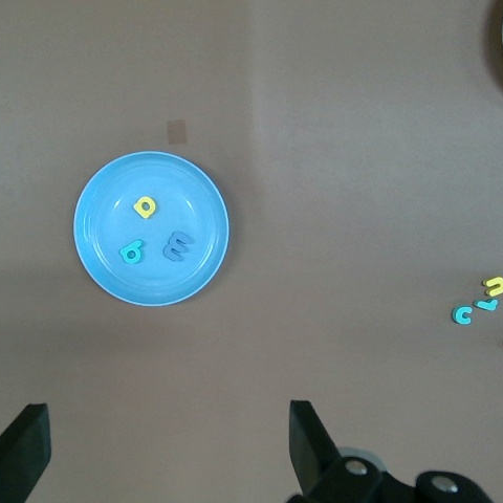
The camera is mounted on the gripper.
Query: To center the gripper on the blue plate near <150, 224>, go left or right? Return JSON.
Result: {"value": "left"}
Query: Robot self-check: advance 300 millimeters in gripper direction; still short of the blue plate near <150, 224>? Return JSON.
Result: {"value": true}
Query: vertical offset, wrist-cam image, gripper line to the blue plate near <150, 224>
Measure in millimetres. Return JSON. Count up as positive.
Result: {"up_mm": 70}
